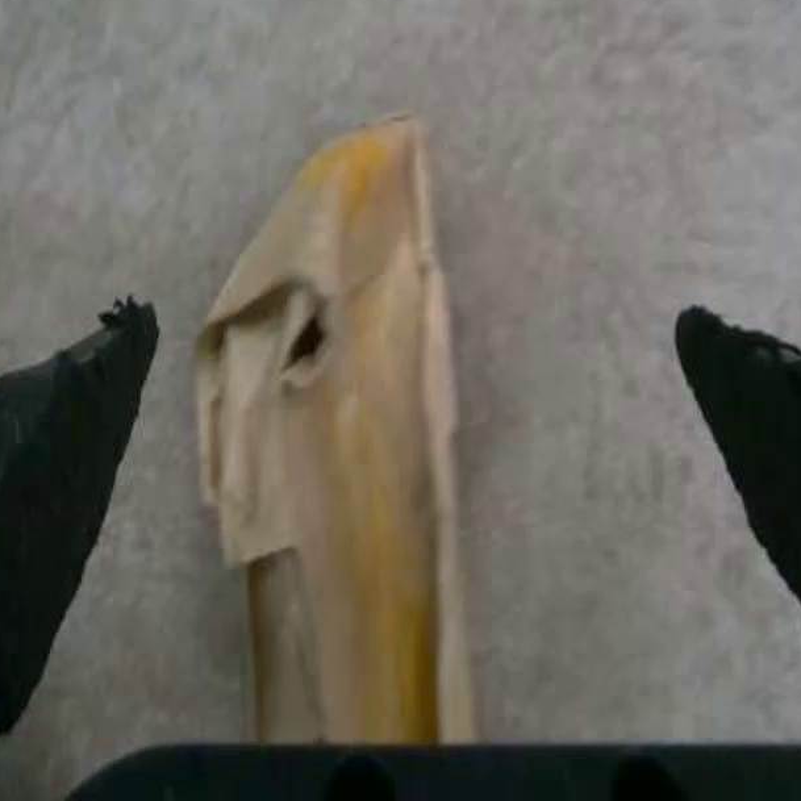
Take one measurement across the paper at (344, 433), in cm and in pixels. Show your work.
Physical span ≈ 7.4 cm
Edges: (198, 442), (454, 427)
Span in the image = sqrt((454 - 198)^2 + (442 - 427)^2) = 256 px
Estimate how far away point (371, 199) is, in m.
0.18
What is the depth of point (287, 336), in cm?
16.0
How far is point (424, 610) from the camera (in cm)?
15.9
